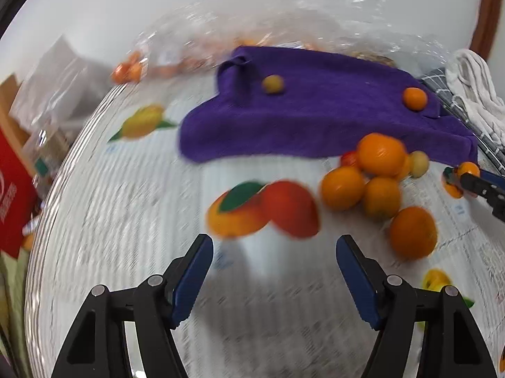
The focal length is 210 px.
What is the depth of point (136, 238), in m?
0.129
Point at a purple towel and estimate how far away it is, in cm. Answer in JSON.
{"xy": [336, 98], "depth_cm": 26.2}
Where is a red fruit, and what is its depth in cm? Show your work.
Location: (286, 202)
Endpoints: (266, 216), (315, 203)
Span in the image = √((315 - 266)² + (216 - 203)²) = 51 px
True span ≈ 3.9 cm
Distance from the camera = focal length · true span / span in the image = 210 · 3.9 / 51 = 16.1 cm
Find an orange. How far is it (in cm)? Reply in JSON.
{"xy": [412, 233], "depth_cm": 12.1}
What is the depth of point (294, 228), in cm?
14.8
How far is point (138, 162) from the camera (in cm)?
17.2
